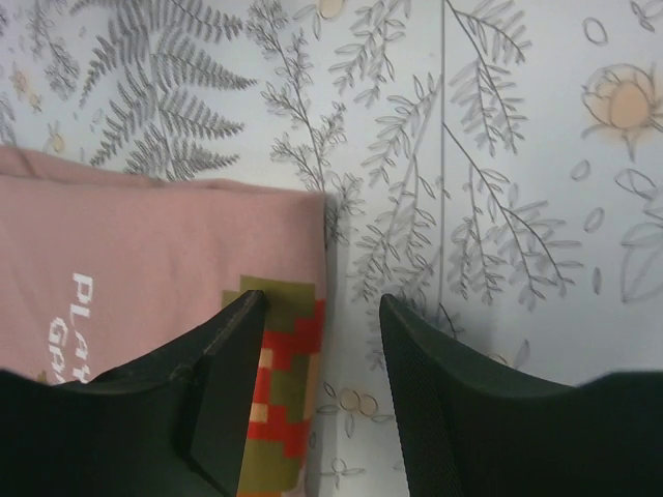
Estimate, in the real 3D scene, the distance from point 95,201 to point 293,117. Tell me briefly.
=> In the real scene, point 95,201 and point 293,117 are separated by 9.0 centimeters, point to point.
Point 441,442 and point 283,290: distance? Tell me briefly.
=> The real-world distance between point 441,442 and point 283,290 is approximately 8.6 centimeters.
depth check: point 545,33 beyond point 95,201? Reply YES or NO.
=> NO
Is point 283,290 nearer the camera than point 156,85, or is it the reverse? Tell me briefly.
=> Measured from the camera, the closer of point 283,290 and point 156,85 is point 283,290.
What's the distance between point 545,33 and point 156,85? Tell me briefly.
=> Taking depth into account, point 545,33 and point 156,85 are 15.4 centimeters apart.
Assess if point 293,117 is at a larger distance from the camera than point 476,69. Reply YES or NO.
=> YES
